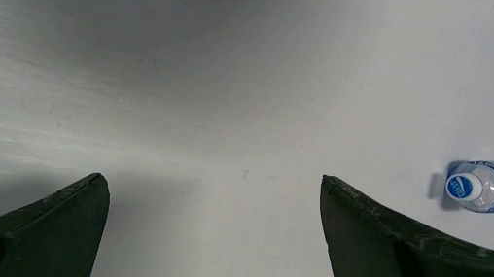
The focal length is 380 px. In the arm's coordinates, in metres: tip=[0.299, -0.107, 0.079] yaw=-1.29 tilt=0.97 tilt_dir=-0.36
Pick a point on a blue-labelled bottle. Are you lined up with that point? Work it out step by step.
Blue-labelled bottle: pixel (484, 186)
Spot straight below the gripper: (132, 156)
Error right in the picture ≈ 0.400 m
Error up in the picture ≈ -0.080 m
Picture right, in the arm's axes = (cos(yaw), sin(yaw)) = (cos(-1.29), sin(-1.29)) = (0.277, -0.961)
Picture up, in the arm's axes = (-sin(yaw), cos(yaw)) = (0.961, 0.277)
Move = error right × picture right + error up × picture up = 0.400 × (0.277, -0.961) + (-0.080) × (0.961, 0.277) = (0.034, -0.407) m
Target = tip + move = (0.299, -0.107) + (0.034, -0.407) = (0.333, -0.514) m
Length of the move = √(0.034² + (-0.407)²) = 0.408 m
Lined up (within 0.02 m)? 0.408 ≥ 0.02, so no
